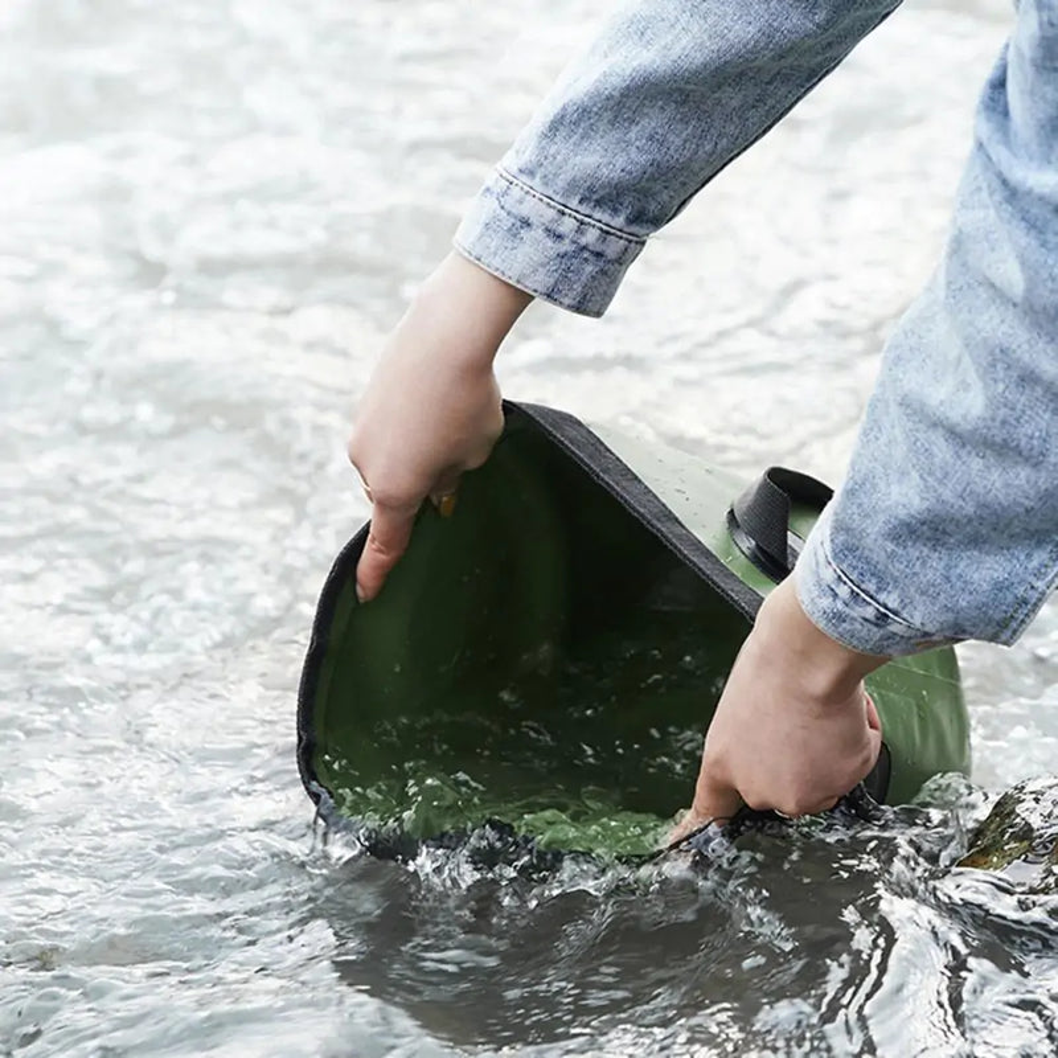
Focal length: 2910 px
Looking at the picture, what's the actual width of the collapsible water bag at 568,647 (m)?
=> Just about 0.27 m.
